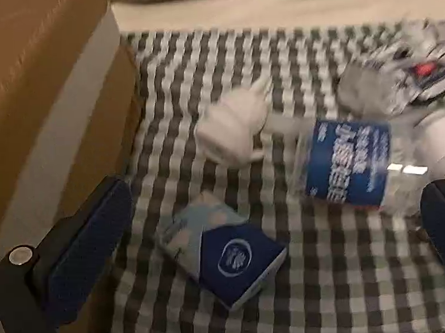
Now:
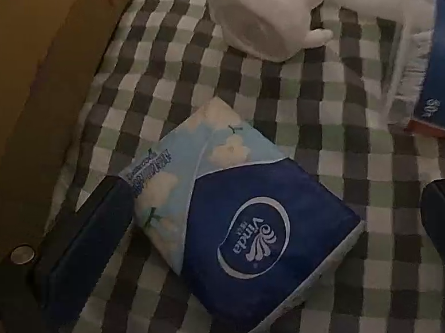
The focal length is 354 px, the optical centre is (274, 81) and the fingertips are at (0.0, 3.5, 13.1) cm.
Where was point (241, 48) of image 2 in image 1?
[214, 159]
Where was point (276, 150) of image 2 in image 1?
[239, 216]
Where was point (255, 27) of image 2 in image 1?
[221, 150]
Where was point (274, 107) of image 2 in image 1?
[235, 194]
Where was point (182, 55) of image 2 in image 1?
[179, 164]
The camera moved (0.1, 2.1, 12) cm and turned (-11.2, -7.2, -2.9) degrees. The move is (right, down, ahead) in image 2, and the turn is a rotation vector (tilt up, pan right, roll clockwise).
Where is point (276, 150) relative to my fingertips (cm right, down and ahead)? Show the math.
Same point in image 1: (239, 216)
Lens distortion: too large to triangulate
Depth by eye: about 11.5 cm
Right of the camera = (x - centre x) * depth / focal length = (276 - 274) * 11.5 / 354 = 0.1 cm
Down from the camera = (y - centre y) * depth / focal length = (150 - 81) * 11.5 / 354 = 2.2 cm
From the fingertips = (right, down, depth) - fingertips = (0.1, 2.2, 11.5) - (0.0, 3.5, 13.1) = (0.1, -1.3, -1.6) cm
Would closing now pinch that exact spot? maybe
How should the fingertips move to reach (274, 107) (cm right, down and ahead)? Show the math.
Same point in image 1: (235, 194)
Lens distortion: too large to triangulate
Depth by eye: about 14.5 cm
Right of the camera = (x - centre x) * depth / focal length = (274 - 274) * 14.5 / 354 = 0.0 cm
Down from the camera = (y - centre y) * depth / focal length = (107 - 81) * 14.5 / 354 = 1.1 cm
From the fingertips = (right, down, depth) - fingertips = (0.0, 1.1, 14.5) - (0.0, 3.5, 13.1) = (0.0, -2.4, 1.4) cm
Would closing now pinch that exact spot? no
